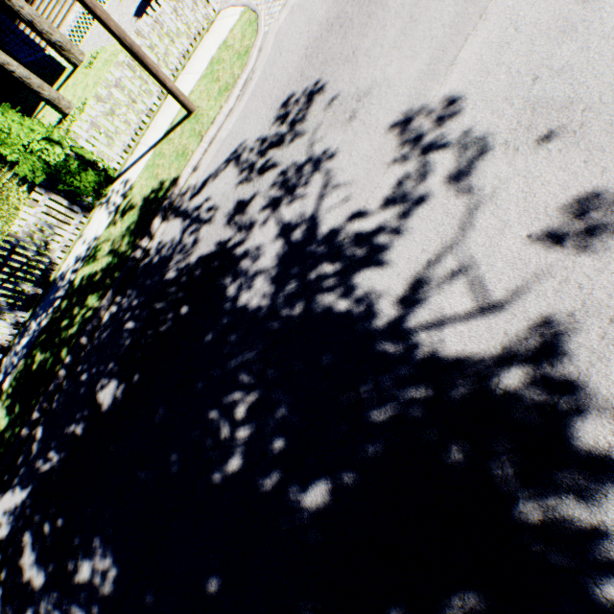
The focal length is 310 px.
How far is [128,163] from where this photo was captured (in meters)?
8.29

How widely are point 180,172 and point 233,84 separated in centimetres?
221

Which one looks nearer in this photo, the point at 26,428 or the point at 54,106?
the point at 26,428

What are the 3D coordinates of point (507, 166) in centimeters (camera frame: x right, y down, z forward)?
(207, -144, 316)

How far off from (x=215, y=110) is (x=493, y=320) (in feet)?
22.7

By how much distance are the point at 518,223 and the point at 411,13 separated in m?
4.00

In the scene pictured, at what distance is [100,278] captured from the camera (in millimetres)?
6891

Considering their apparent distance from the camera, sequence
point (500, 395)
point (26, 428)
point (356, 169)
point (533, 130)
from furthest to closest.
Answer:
1. point (26, 428)
2. point (356, 169)
3. point (533, 130)
4. point (500, 395)

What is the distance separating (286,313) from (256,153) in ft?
10.9

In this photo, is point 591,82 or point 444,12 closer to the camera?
point 591,82

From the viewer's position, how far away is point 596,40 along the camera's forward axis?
3109 millimetres

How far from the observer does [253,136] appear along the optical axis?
5.77m

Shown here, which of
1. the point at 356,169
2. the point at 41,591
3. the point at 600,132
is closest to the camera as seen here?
the point at 600,132

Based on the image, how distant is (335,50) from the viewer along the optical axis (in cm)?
530

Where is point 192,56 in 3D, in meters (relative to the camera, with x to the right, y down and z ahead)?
(-3.14, -6.86, 8.40)

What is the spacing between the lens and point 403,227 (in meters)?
3.54

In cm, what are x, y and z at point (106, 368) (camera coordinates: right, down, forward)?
(-376, 116, 578)

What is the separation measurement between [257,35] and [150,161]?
375 centimetres

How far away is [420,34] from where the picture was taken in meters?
4.38

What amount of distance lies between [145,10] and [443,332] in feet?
61.1

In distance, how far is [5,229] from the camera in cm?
1327

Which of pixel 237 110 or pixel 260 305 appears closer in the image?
pixel 260 305

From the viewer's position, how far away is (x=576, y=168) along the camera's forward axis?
2.84 metres
